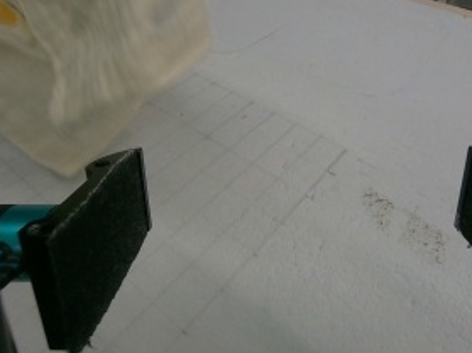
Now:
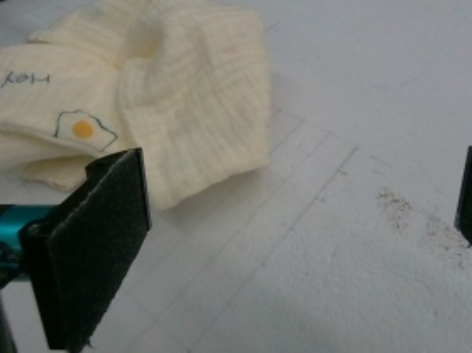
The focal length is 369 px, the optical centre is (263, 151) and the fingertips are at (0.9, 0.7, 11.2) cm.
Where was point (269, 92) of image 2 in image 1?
[264, 96]
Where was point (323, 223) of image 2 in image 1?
[312, 219]
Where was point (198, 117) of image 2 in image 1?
[191, 117]
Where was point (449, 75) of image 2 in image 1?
[433, 87]
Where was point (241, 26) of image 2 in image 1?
[237, 33]
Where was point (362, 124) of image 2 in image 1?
[351, 129]
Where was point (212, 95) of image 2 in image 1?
[205, 97]
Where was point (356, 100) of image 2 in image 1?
[345, 107]
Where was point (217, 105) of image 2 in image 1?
[210, 107]
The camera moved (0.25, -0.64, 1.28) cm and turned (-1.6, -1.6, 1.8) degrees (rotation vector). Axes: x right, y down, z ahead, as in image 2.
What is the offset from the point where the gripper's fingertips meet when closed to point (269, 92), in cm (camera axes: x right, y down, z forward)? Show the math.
Same point in image 1: (264, 96)
Lens distortion: small
With the camera's turn undone = (264, 96) rotated by (1.6, 1.6, -1.8) degrees = (272, 85)
Disparity in y = 85 - 92 = -7 px, too small to triangulate
Depth: about 19.9 cm
Right of the camera = (x - centre x) * depth / focal length = (269 - 263) * 19.9 / 369 = 0.3 cm
Down from the camera = (y - centre y) * depth / focal length = (92 - 151) * 19.9 / 369 = -3.2 cm
From the fingertips = (right, down, depth) - fingertips = (0.3, -3.2, 19.9) - (0.9, 0.7, 11.2) = (-0.6, -3.9, 8.7) cm
Is that point where the fingertips would close? no
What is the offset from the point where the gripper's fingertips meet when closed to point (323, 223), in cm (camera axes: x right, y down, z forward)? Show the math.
Same point in image 1: (312, 219)
Lens distortion: small
With the camera's turn undone = (312, 219) rotated by (1.6, 1.6, -1.8) degrees = (324, 207)
Disparity in y = 207 - 223 = -16 px
Pixels from centre = 207 - 151 = 56 px
Depth = (focal length * move down - pixels from centre * move ahead) / disparity = (369 * (-0.64) - 56 * 1.28) / (-16) = (-236.16 - 71.68) / (-16) = -307.84 / (-16) = 19.2 cm
Right of the camera = (x - centre x) * depth / focal length = (323 - 263) * 19.2 / 369 = 3.1 cm
Down from the camera = (y - centre y) * depth / focal length = (223 - 151) * 19.2 / 369 = 3.7 cm
From the fingertips = (right, down, depth) - fingertips = (3.1, 3.7, 19.2) - (0.9, 0.7, 11.2) = (2.2, 3.0, 8.0) cm
Is that point where the fingertips would close? no
